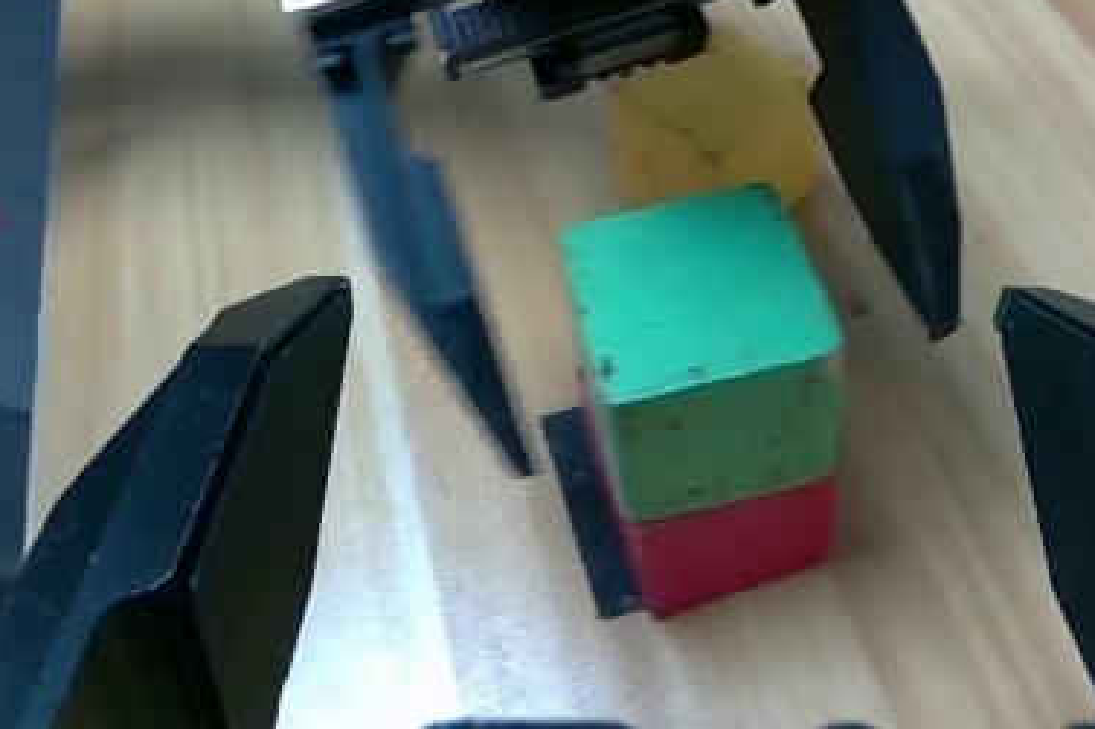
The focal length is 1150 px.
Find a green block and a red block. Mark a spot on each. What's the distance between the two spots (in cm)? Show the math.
Green block: pixel (698, 326), depth ≈ 19.3 cm
Red block: pixel (730, 538), depth ≈ 21.9 cm
Gap in the image plane ≈ 4.3 cm
Depth gap = 21.9 − 19.3 = 2.6 cm
Total distance = √(gap in the image plane² + depth gap²) = √(4.3² + 2.6²) = 5.0 cm
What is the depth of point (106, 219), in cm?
33.4
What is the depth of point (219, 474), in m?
0.089
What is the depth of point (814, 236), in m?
0.298
